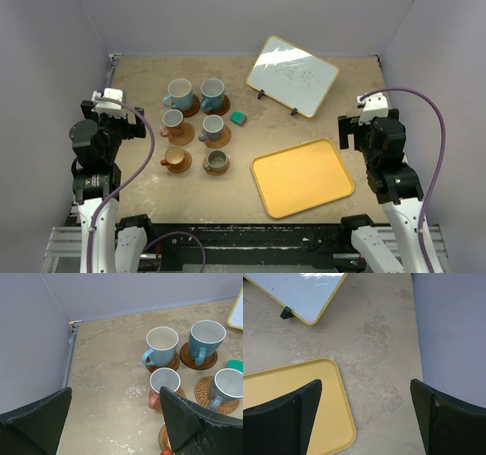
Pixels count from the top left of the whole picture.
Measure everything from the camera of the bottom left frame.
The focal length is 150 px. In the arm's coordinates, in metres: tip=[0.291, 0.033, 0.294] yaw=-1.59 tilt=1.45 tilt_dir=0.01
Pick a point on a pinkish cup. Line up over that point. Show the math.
Pinkish cup: at (165, 380)
Spot straight below the gripper: (138, 437)
Offset right in the picture ≈ 0.083 m
Offset up in the picture ≈ 0.128 m
Picture right, in the arm's axes = (cos(yaw), sin(yaw)) = (cos(-1.59), sin(-1.59)) = (-0.019, -1.000)
Picture up, in the arm's axes = (-sin(yaw), cos(yaw)) = (1.000, -0.019)
Move = offset right * picture right + offset up * picture up = 0.083 * (-0.019, -1.000) + 0.128 * (1.000, -0.019) = (0.126, -0.085) m
Goal = tip + move = (0.291, 0.033) + (0.126, -0.085) = (0.417, -0.052) m
Length of the move = sqrt(0.126^2 + (-0.085)^2) = 0.152 m
Lined up before moving (within 0.02 m)? 0.152 >= 0.02, so no
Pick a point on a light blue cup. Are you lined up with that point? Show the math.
Light blue cup: at (162, 341)
Spot straight below the gripper: (138, 437)
Offset right in the picture ≈ 0.093 m
Offset up in the picture ≈ 0.245 m
Picture right, in the arm's axes = (cos(yaw), sin(yaw)) = (cos(-1.59), sin(-1.59)) = (-0.019, -1.000)
Picture up, in the arm's axes = (-sin(yaw), cos(yaw)) = (1.000, -0.019)
Move = offset right * picture right + offset up * picture up = 0.093 * (-0.019, -1.000) + 0.245 * (1.000, -0.019) = (0.243, -0.098) m
Goal = tip + move = (0.291, 0.033) + (0.243, -0.098) = (0.534, -0.065) m
Length of the move = sqrt(0.243^2 + (-0.098)^2) = 0.262 m
Lined up (within 0.02 m)? 0.262 >= 0.02, so no
